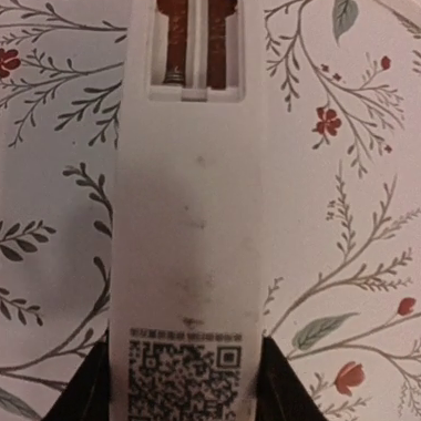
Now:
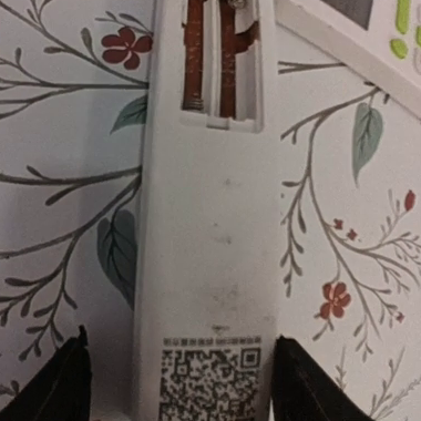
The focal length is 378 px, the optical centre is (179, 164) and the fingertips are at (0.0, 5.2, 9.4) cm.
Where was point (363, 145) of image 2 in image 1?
[342, 20]
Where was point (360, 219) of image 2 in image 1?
[343, 68]
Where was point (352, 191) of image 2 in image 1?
[335, 47]
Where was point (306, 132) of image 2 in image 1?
[295, 7]
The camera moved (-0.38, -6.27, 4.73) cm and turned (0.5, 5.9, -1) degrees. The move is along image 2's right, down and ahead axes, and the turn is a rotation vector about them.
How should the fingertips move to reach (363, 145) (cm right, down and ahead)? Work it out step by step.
In image 1: (342, 20)
Lens distortion: too large to triangulate
Depth by eye ≈ 13.1 cm
Right of the camera ≈ 6.9 cm
Down from the camera ≈ -0.7 cm
From the fingertips = (right, down, depth) - fingertips = (6.9, -0.7, 13.1) - (0.0, 5.2, 9.4) = (6.9, -5.9, 3.7) cm
Is that point where the fingertips would close? no
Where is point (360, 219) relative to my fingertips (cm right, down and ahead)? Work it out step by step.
In image 1: (343, 68)
Lens distortion: too large to triangulate
Depth by eye ≈ 12.4 cm
Right of the camera ≈ 6.5 cm
Down from the camera ≈ 2.0 cm
From the fingertips = (right, down, depth) - fingertips = (6.5, 2.0, 12.4) - (0.0, 5.2, 9.4) = (6.5, -3.2, 3.0) cm
Is that point where the fingertips would close? no
